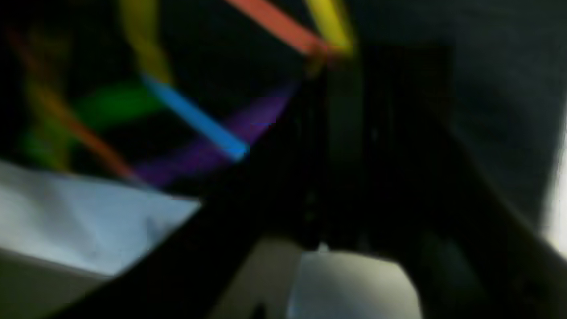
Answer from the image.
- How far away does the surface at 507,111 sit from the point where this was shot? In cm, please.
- 13.0 centimeters
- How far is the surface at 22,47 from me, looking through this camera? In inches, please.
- 7.1 inches
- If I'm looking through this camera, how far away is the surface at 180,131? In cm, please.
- 16.7 centimeters
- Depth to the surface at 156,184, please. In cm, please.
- 18.6 centimeters
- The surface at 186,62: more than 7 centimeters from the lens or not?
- yep
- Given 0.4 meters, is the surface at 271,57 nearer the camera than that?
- yep
